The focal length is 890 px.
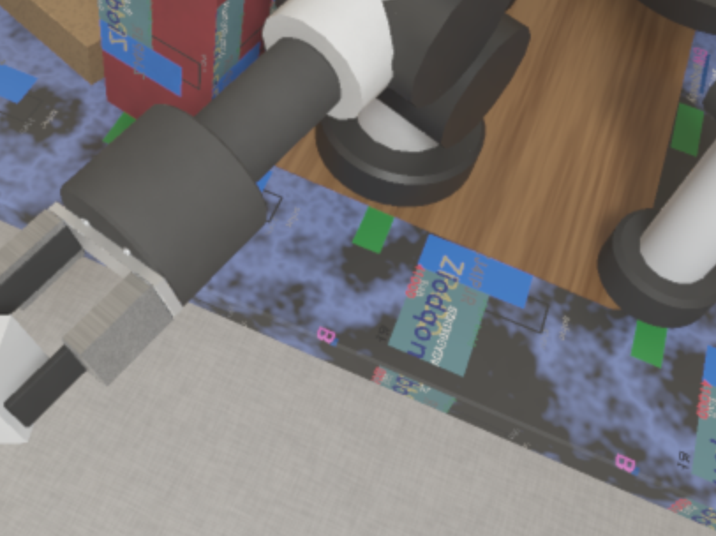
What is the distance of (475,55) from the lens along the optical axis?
51.5cm

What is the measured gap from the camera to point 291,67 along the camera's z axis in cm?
43.6

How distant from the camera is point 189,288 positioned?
40.7 centimetres

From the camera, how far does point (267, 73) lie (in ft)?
1.426

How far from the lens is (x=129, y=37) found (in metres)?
0.564

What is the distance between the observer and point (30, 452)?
131.8 cm

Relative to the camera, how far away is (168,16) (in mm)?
526

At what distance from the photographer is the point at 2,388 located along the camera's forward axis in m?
0.372
